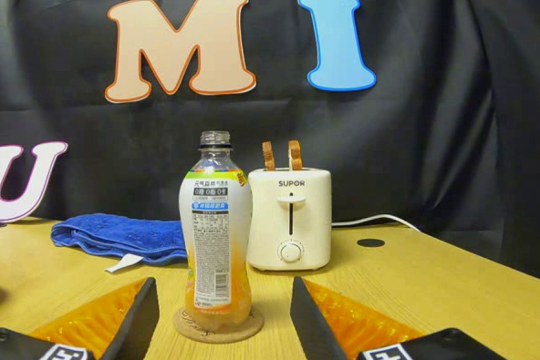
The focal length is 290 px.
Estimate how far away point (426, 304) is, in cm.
24.4
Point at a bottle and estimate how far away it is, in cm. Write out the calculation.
Position in the image: (215, 202)
Endpoints: (182, 231), (248, 231)
Apparent size = 248 - 182 = 66 px
Physical size: about 5.5 cm
Depth = focal length * physical size / apparent size = 290 * 5.5 / 66 = 24.2 cm
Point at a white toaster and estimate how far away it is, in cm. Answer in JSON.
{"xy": [288, 245], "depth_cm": 38.6}
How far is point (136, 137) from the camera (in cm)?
72.3
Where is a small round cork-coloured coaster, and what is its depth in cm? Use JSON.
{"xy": [187, 327], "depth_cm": 25.3}
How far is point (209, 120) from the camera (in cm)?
69.2
